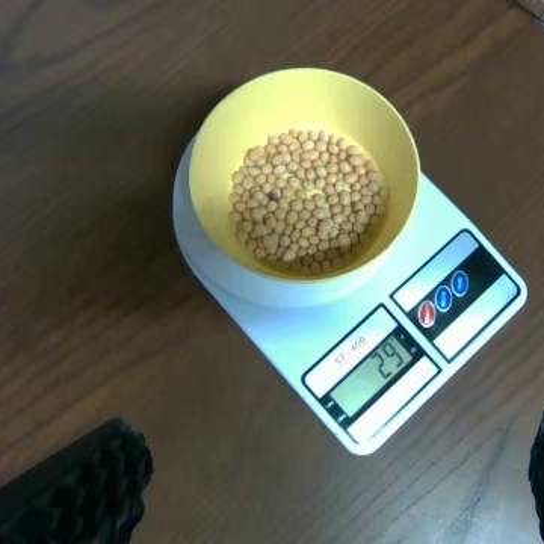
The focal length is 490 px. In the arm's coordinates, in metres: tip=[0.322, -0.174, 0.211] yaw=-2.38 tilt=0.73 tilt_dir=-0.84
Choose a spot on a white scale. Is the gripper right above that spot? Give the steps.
White scale: at (369, 337)
Spot straight below the gripper: (328, 421)
Offset right in the picture ≈ 0.024 m
Offset up in the picture ≈ 0.049 m
Picture right, in the arm's axes = (cos(yaw), sin(yaw)) = (cos(-2.38), sin(-2.38)) = (-0.724, -0.690)
Picture up, in the arm's axes = (-sin(yaw), cos(yaw)) = (0.690, -0.724)
Move = offset right × picture right + offset up × picture up = 0.024 × (-0.724, -0.690) + 0.049 × (0.690, -0.724) = (0.016, -0.052) m
Target = tip + move = (0.322, -0.174) + (0.016, -0.052) = (0.338, -0.226) m
Length of the move = √(0.016² + (-0.052)²) = 0.054 m
Lined up (within 0.02 m)? 0.054 ≥ 0.02, so no
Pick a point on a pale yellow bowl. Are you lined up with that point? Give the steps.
Pale yellow bowl: at (301, 97)
Spot straight below the gripper: (328, 421)
Offset right in the picture ≈ -0.019 m
Offset up in the picture ≈ 0.178 m
Picture right, in the arm's axes = (cos(yaw), sin(yaw)) = (cos(-2.38), sin(-2.38)) = (-0.724, -0.690)
Picture up, in the arm's axes = (-sin(yaw), cos(yaw)) = (0.690, -0.724)
Move = offset right × picture right + offset up × picture up = -0.019 × (-0.724, -0.690) + 0.178 × (0.690, -0.724) = (0.137, -0.116) m
Target = tip + move = (0.322, -0.174) + (0.137, -0.116) = (0.459, -0.290) m
Length of the move = √(0.137² + (-0.116)²) = 0.180 m
Lined up (within 0.02 m)? 0.180 ≥ 0.02, so no
